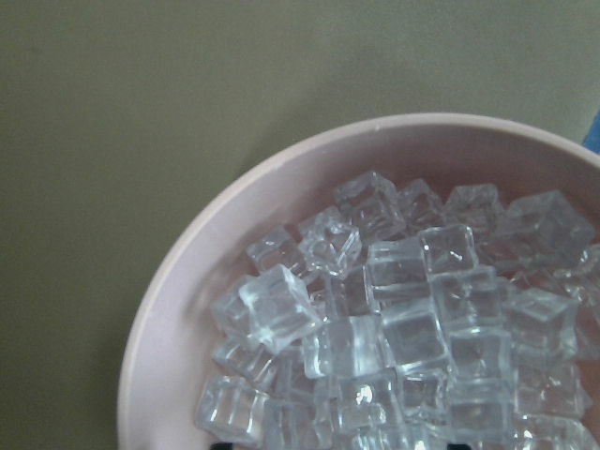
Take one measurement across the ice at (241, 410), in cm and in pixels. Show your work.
Real size ~ 2.8 cm
Opposite edges: (201, 401), (263, 416)
Apparent size = sqrt((263 - 201)**2 + (416 - 401)**2) = 64 px
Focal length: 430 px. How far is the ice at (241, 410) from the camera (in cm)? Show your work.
Distance = focal length * real size / apparent size = 430 * 2.8 / 64 = 18.8 cm
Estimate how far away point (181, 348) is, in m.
0.17
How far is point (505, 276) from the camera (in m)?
0.18
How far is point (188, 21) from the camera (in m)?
0.23
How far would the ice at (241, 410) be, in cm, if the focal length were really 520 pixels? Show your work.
Distance = focal length * real size / apparent size = 520 * 2.8 / 64 = 22.8 cm
